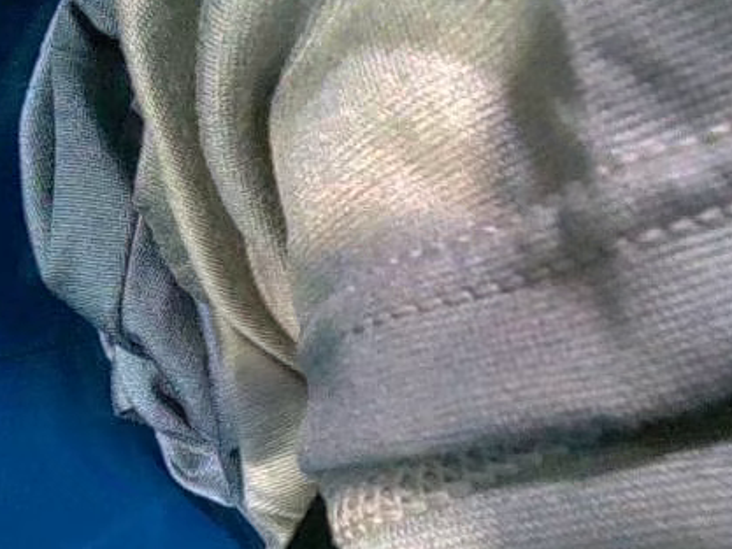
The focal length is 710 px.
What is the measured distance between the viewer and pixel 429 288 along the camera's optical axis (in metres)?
0.060

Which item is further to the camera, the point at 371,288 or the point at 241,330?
the point at 241,330

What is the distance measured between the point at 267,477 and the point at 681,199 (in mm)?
73

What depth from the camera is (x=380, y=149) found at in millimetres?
62

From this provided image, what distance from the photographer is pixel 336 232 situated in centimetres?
6.5

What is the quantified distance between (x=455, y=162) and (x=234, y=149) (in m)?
0.027

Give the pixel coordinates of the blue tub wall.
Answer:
(30,509)

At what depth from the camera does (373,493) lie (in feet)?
0.198

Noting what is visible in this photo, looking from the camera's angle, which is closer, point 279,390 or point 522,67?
point 522,67

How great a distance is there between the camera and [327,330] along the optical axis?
0.064 metres

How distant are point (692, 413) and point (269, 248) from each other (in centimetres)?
5.1

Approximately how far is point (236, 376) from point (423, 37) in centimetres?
6.0

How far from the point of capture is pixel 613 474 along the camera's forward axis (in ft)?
0.182

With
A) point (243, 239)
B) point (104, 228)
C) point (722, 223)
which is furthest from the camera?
point (104, 228)

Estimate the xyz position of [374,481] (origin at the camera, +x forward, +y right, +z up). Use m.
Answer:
(0.061, 0.001, -0.018)

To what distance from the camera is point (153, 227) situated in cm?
11.4

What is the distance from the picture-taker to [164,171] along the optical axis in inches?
3.73

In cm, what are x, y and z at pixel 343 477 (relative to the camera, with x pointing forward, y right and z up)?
(6.3, -0.2, -1.8)
